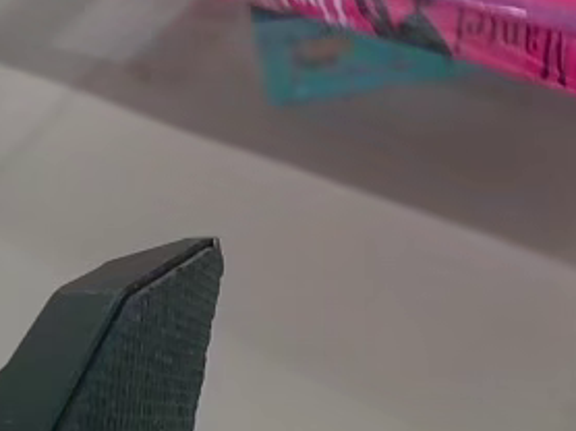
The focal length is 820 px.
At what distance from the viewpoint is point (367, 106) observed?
0.26 metres

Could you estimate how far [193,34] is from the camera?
0.30m

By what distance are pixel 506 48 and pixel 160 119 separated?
11.8cm

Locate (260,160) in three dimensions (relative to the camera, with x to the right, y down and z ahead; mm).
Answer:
(-8, -17, 255)

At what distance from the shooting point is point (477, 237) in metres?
0.22

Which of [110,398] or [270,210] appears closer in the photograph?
[110,398]

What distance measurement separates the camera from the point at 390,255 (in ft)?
0.73

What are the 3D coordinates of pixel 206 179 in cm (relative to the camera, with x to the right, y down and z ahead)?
(-2.4, -1.1, 25.3)

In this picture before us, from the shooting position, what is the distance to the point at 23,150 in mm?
272

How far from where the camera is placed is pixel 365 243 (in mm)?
228

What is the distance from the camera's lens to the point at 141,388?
3.12 inches

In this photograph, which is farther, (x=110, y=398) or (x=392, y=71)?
(x=392, y=71)

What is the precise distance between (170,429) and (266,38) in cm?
18.6

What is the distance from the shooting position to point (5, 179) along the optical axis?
0.871ft

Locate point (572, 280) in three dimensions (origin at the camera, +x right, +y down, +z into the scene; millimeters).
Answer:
(76, 17, 209)

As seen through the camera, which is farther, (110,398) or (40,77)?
(40,77)

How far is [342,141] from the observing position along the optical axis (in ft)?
0.83

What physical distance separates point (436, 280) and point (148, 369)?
0.476 feet

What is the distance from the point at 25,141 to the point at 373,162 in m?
0.11

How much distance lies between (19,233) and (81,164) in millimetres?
29
